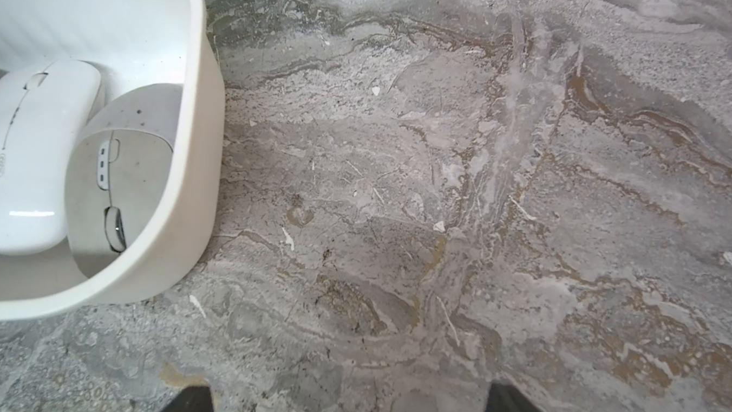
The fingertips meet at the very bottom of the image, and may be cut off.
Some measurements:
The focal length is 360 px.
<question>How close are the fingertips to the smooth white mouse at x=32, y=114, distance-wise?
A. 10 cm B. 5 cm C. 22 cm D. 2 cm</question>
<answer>C</answer>
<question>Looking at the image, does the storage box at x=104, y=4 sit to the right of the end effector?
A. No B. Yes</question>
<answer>A</answer>
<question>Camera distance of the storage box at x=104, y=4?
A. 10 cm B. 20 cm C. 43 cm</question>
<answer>B</answer>
